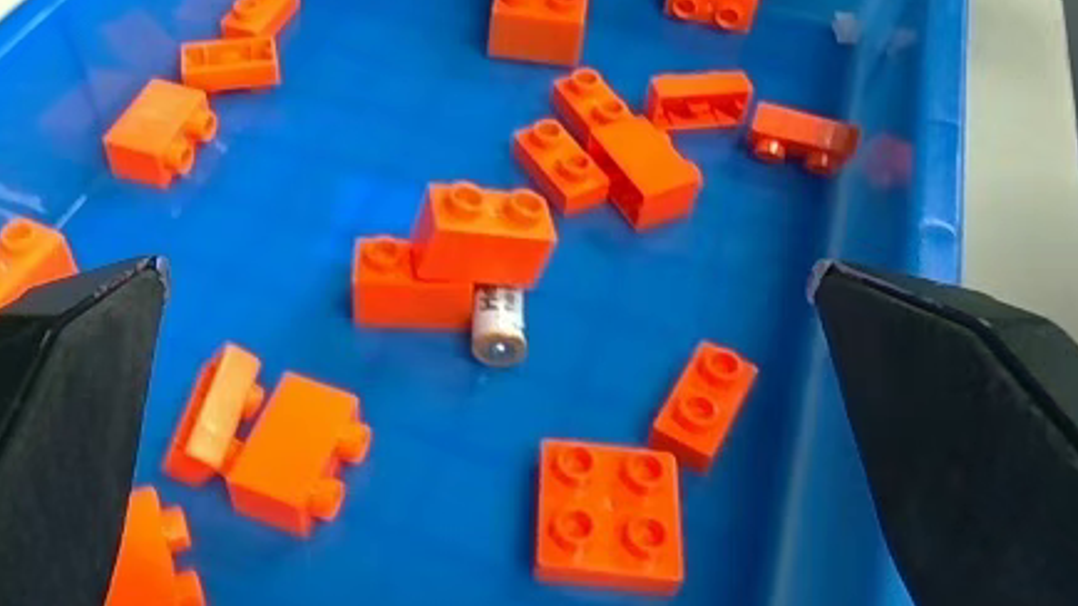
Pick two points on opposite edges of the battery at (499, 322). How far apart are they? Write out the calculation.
Real size ≈ 2.0 cm
Endpoints: (499, 286), (499, 366)
Size in the image = 366 - 286 = 80 px
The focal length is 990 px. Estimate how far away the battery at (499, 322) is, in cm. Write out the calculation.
Depth = focal length · real size / size in the image = 990 · 2.0 / 80 = 24.8 cm
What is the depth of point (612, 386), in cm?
24.4
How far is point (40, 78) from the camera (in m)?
0.26
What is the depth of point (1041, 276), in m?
0.28
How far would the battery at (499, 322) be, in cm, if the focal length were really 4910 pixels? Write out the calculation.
Depth = focal length · real size / size in the image = 4910 · 2.0 / 80 = 122.8 cm
